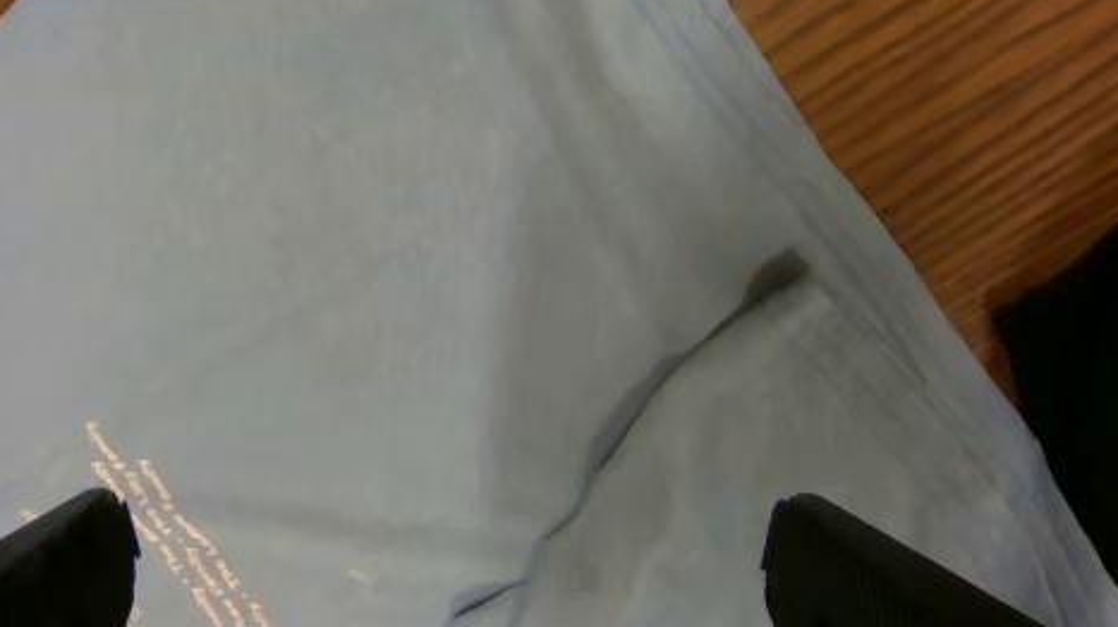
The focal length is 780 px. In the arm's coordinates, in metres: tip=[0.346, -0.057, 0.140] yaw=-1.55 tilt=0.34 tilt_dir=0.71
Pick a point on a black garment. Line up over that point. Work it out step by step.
Black garment: pixel (1112, 333)
Going straight down, the gripper lands at: (557, 284)
Gap right in the picture ≈ 0.136 m
Gap up in the picture ≈ -0.001 m
Picture right, in the arm's axes = (cos(yaw), sin(yaw)) = (cos(-1.55), sin(-1.55)) = (0.021, -1.000)
Picture up, in the arm's axes = (-sin(yaw), cos(yaw)) = (1.000, 0.021)
Move = gap right × picture right + gap up × picture up = 0.136 × (0.021, -1.000) + (-0.001) × (1.000, 0.021) = (0.002, -0.136) m
Target = tip + move = (0.346, -0.057) + (0.002, -0.136) = (0.348, -0.193) m
Distance to move = √(0.002² + (-0.136)²) = 0.136 m
Lined up before moving (within 0.02 m)? 0.136 ≥ 0.02, so no
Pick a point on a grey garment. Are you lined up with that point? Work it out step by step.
Grey garment: pixel (362, 166)
Going straight down, the gripper lands at: (557, 284)
Gap right in the picture ≈ -0.062 m
Gap up in the picture ≈ 0.034 m
Picture right, in the arm's axes = (cos(yaw), sin(yaw)) = (cos(-1.55), sin(-1.55)) = (0.021, -1.000)
Picture up, in the arm's axes = (-sin(yaw), cos(yaw)) = (1.000, 0.021)
Move = gap right × picture right + gap up × picture up = -0.062 × (0.021, -1.000) + 0.034 × (1.000, 0.021) = (0.033, 0.063) m
Target = tip + move = (0.346, -0.057) + (0.033, 0.063) = (0.379, 0.006) m
Distance to move = √(0.033² + 0.063²) = 0.071 m
Lined up (within 0.02 m)? 0.071 ≥ 0.02, so no
